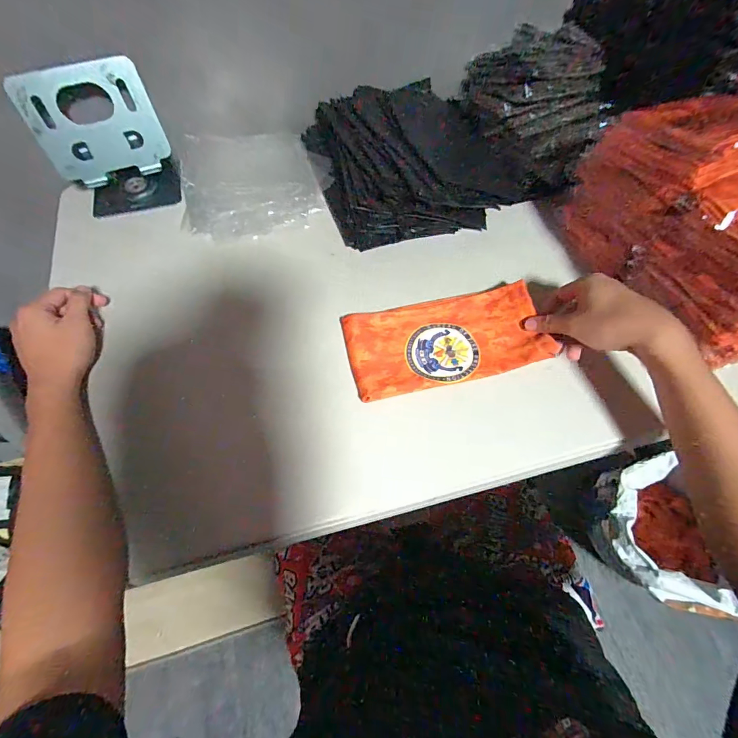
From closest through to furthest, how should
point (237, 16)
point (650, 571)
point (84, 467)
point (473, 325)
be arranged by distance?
point (84, 467) → point (473, 325) → point (237, 16) → point (650, 571)

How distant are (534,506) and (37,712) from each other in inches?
22.34

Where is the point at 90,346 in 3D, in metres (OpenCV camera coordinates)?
(-0.317, -0.026, 0.428)

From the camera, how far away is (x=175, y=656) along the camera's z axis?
2.882 feet

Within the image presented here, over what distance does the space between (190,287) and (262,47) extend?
38.0cm

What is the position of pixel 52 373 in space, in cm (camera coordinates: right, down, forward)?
(-33.4, 0.5, 39.8)

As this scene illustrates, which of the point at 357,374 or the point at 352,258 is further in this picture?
the point at 352,258

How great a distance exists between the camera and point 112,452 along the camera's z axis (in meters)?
0.408

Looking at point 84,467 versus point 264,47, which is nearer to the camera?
point 84,467

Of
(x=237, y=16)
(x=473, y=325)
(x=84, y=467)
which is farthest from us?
(x=237, y=16)

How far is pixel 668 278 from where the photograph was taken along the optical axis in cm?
39.2

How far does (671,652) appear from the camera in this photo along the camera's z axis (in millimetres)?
893

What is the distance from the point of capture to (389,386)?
1.386 ft

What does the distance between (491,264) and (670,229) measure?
215 millimetres

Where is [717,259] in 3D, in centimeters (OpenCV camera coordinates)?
(32.0, -10.1, 34.6)

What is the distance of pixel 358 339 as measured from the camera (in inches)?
18.06

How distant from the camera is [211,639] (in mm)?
913

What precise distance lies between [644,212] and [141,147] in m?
0.649

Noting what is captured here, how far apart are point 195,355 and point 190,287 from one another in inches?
4.26

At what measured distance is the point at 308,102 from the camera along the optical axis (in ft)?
2.108

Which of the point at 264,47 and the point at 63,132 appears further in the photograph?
the point at 264,47

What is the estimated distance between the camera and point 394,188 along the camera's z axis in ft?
1.605

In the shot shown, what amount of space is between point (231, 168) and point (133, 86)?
16.0 centimetres
